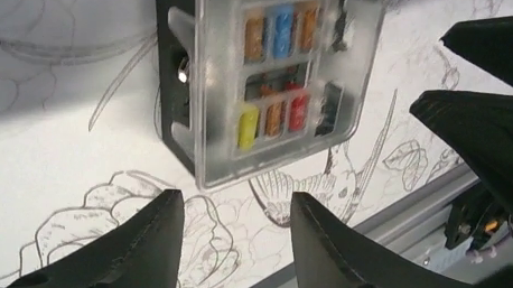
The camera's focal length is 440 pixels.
**Question:** Report the distance the fuse box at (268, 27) lies ahead of the fingertips along the gripper's heading. In millimetres, please.
**Answer:** Still 47mm.

**Question:** distance from fingertips to the yellow fuse at (251, 113)? In millimetres, please.
**Answer:** Close to 35mm.

